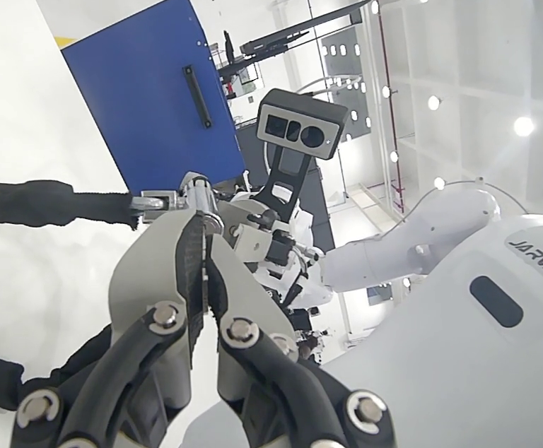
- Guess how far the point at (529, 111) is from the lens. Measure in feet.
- 15.7 ft
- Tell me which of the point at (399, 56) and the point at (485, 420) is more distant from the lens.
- the point at (399, 56)
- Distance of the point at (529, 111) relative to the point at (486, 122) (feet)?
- 2.3 ft
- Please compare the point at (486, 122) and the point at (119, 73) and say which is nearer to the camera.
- the point at (119, 73)
